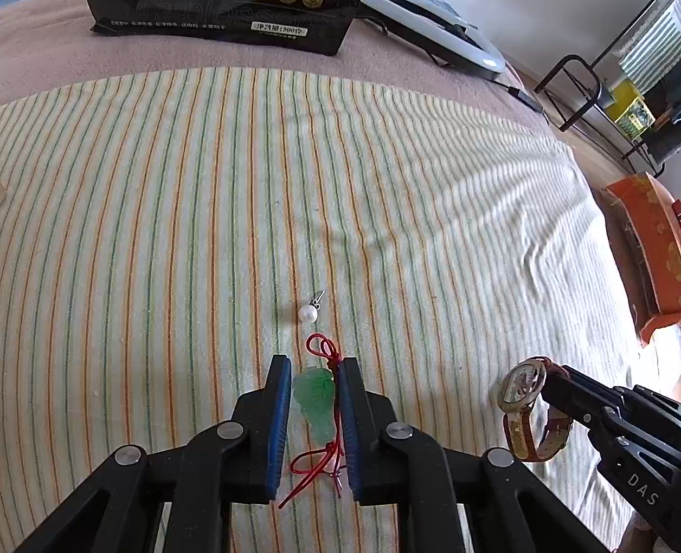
**How much is the distance from the surface at (238, 292) to the surface at (98, 431)?**
87mm

**How much is the distance from the surface at (228, 54) to the surface at (434, 350)?**
254mm

**How much is the distance from the surface at (191, 500) to the surface at (356, 63)?**
319mm

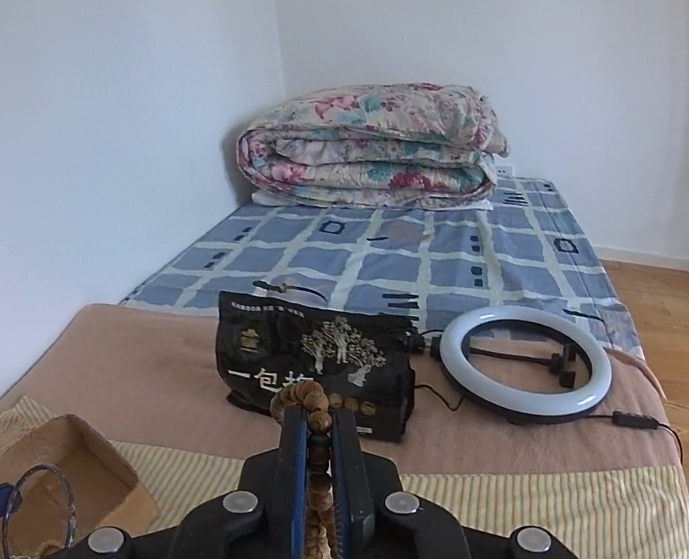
**How much is the distance from the surface at (372, 218) to the surface at (97, 366)?**
769mm

**How much is the distance from the surface at (519, 6) to the surface at (484, 158)?**
701mm

**How much is the distance from the surface at (463, 270) to the surface at (116, 212)?**
727mm

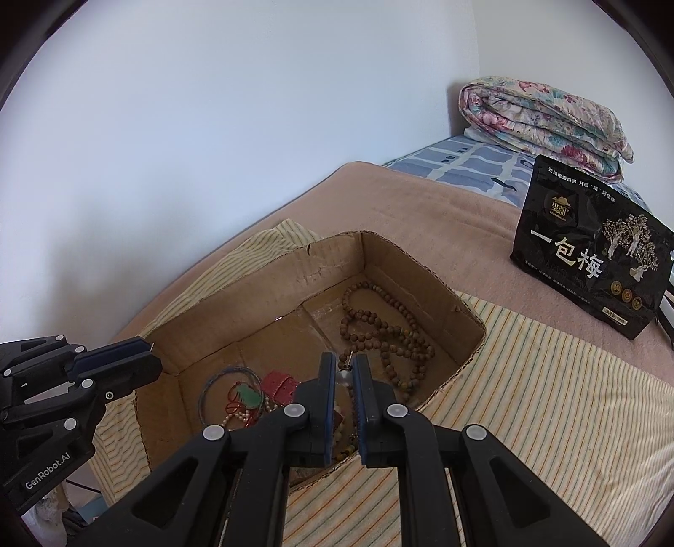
**How much is the distance from the surface at (367, 392) to the surface at (177, 142)?**
398mm

**How much is the distance from the surface at (234, 127) to the surface at (284, 176)?**
145mm

**How much is the distance from the surface at (342, 313) to the surface at (383, 211)?**
225mm

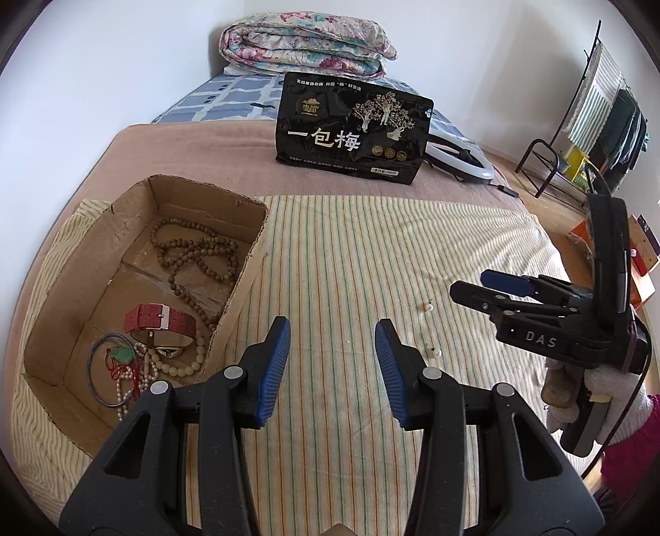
**How much is the distance from the surface at (366, 311) to the surface at (298, 85)?**
326mm

**How much is the distance from the surface at (508, 124) to the surface at (528, 355)?**
2057mm

**How much is the distance from the surface at (386, 212) to the surface at (531, 174)?**
2201mm

